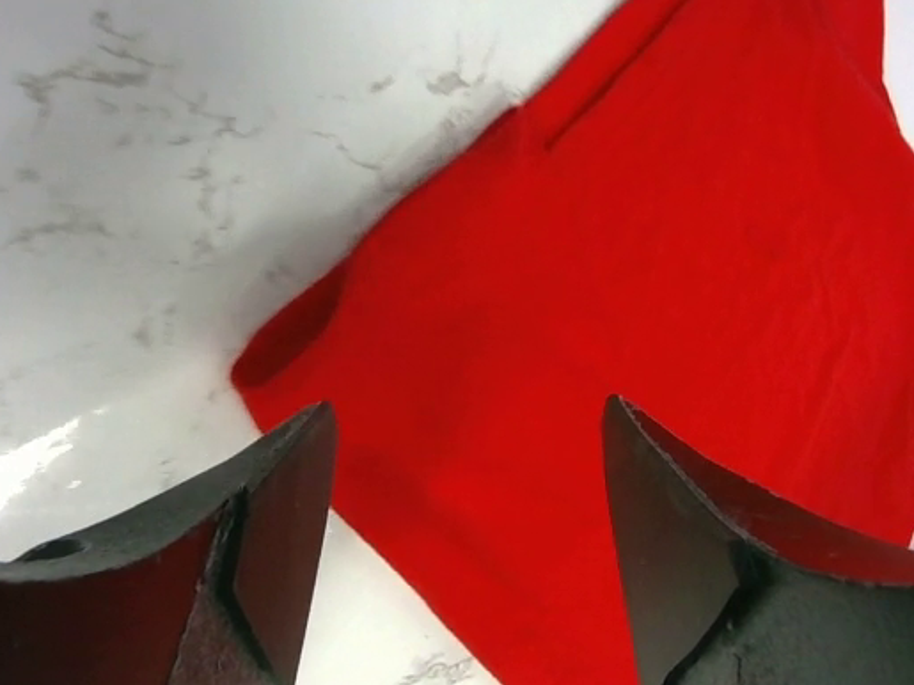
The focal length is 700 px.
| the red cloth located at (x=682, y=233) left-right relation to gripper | right |
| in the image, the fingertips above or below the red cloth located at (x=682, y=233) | below |
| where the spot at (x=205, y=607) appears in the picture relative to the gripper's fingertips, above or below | below |
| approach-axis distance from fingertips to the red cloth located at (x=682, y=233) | 12 cm |
